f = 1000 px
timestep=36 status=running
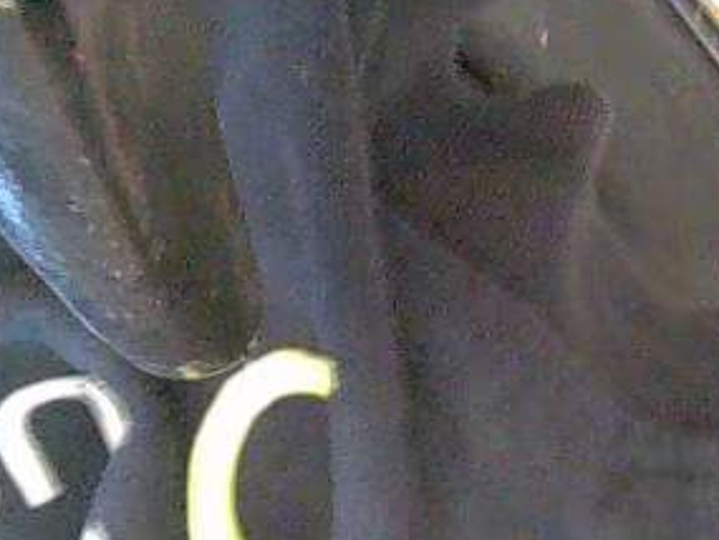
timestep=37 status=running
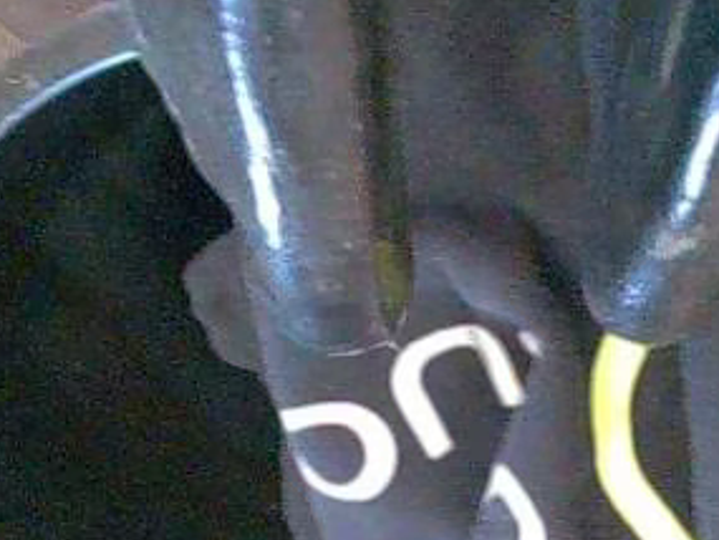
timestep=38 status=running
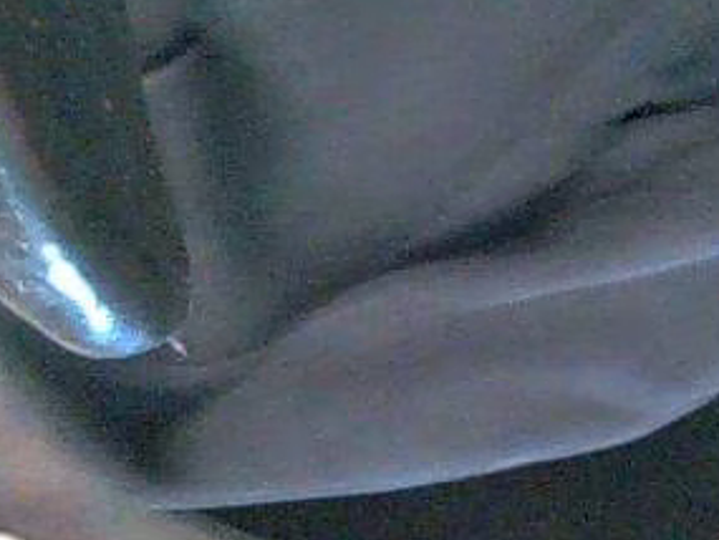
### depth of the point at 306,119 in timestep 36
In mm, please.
The depth is 141 mm.

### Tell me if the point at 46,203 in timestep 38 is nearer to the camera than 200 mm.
yes

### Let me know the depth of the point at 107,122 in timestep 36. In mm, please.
Estimated at 70 mm.

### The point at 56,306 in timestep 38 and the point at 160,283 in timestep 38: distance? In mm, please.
Somewhere around 12 mm.

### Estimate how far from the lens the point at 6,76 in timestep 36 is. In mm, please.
I'd estimate 66 mm.

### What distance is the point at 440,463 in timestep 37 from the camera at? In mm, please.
Roughly 176 mm from the viewpoint.

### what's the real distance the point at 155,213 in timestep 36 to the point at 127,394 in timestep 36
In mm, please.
Around 90 mm, point to point.

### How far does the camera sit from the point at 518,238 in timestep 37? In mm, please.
Roughly 149 mm from the viewpoint.

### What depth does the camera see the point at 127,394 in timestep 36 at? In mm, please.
Looks like 163 mm.

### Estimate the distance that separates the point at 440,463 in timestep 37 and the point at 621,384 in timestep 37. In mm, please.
About 48 mm.

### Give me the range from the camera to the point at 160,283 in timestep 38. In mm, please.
Around 96 mm.

